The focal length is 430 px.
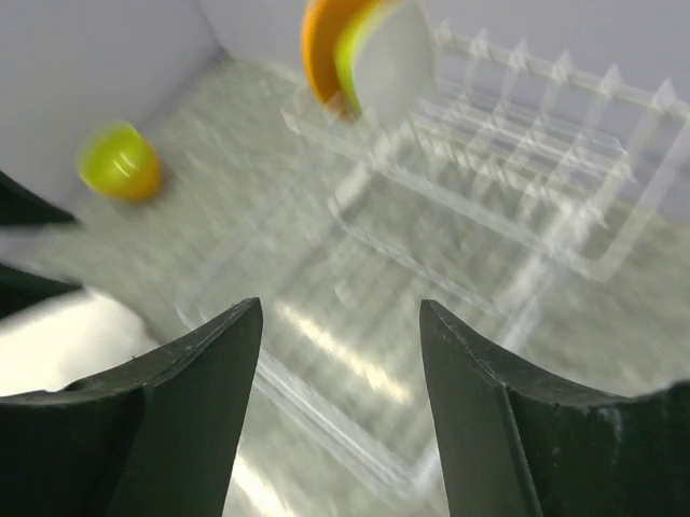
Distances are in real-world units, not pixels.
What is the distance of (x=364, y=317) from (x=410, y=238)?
0.123 metres

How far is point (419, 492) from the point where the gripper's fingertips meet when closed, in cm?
35.7

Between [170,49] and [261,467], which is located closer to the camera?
[261,467]

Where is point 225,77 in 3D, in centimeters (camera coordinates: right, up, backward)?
(-25.2, 35.5, -83.2)

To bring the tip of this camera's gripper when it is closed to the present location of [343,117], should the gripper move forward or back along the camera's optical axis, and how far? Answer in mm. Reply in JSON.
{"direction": "forward", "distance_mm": 232}

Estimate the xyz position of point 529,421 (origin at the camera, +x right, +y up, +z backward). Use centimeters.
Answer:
(2.2, -2.1, -5.4)

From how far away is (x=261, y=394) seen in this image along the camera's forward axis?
1.686ft

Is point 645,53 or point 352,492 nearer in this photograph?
point 645,53

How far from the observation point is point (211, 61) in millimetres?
863

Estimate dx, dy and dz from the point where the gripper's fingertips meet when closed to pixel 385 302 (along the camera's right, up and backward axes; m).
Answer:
(0.046, -0.039, -0.384)

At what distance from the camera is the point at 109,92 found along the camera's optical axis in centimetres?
73.5

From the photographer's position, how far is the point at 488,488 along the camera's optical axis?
0.241ft

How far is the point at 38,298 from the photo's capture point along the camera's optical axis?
1.185 ft

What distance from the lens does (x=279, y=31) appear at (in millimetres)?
701

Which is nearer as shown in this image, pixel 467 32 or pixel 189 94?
pixel 467 32

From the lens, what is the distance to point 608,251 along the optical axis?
496 mm

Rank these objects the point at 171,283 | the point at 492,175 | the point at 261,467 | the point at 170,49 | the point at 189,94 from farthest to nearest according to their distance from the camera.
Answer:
the point at 189,94 → the point at 170,49 → the point at 171,283 → the point at 492,175 → the point at 261,467

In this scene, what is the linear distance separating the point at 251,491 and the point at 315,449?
8.3 centimetres

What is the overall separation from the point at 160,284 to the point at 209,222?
119mm

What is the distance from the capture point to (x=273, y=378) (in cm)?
51.8

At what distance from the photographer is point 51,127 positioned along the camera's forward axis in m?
0.688

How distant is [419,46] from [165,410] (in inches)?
14.49

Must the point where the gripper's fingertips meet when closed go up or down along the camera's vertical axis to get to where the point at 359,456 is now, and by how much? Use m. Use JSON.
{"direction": "down", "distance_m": 0.198}

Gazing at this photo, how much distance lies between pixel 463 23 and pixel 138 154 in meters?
0.535

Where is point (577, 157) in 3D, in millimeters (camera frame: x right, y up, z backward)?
(268, 118, -502)

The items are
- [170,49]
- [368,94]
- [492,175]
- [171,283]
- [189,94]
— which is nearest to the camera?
[368,94]

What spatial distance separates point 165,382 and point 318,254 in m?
0.513
